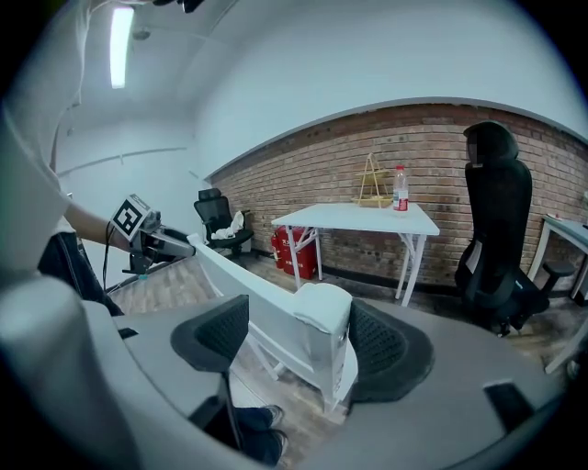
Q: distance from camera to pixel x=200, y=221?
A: It's 253.0 centimeters away.
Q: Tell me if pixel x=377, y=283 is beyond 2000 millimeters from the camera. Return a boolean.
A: false
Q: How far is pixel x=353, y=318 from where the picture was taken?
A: Pixel x=353, y=318 sits about 7.5 centimeters away.
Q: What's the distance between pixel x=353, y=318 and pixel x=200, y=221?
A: They're about 315.0 centimeters apart.
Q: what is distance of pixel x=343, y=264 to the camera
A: About 129.9 centimeters.
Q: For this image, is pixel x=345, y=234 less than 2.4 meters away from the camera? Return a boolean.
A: true
